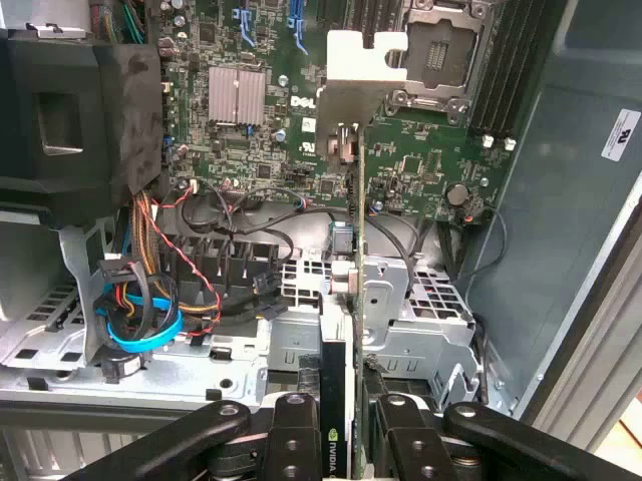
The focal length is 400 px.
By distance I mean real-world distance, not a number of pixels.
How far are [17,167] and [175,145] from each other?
149 millimetres

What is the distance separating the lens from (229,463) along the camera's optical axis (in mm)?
91

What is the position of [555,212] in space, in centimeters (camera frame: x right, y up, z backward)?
(17.7, 2.4, -29.5)

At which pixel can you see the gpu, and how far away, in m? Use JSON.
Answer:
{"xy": [340, 385], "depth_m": 0.122}

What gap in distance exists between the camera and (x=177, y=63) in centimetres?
34.3

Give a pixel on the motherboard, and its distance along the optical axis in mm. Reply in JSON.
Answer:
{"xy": [421, 161], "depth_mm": 375}

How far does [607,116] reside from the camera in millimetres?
244

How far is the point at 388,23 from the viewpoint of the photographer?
0.33 meters

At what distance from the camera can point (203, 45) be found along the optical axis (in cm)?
33.7

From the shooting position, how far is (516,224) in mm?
354

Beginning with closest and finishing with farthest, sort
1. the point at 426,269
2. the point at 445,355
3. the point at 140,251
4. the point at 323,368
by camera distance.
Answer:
the point at 323,368, the point at 140,251, the point at 445,355, the point at 426,269

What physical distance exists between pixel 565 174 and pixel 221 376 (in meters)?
0.31

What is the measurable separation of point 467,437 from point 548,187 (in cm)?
26.9

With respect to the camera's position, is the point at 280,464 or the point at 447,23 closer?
the point at 280,464

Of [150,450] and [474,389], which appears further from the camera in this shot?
[474,389]

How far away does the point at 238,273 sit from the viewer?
0.37m

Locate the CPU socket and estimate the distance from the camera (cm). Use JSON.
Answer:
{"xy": [441, 51], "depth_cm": 35.3}

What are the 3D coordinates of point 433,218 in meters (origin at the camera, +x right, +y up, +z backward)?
(0.109, 0.025, -0.380)

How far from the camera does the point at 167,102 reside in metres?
0.35

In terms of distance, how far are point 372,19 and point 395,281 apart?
0.746ft
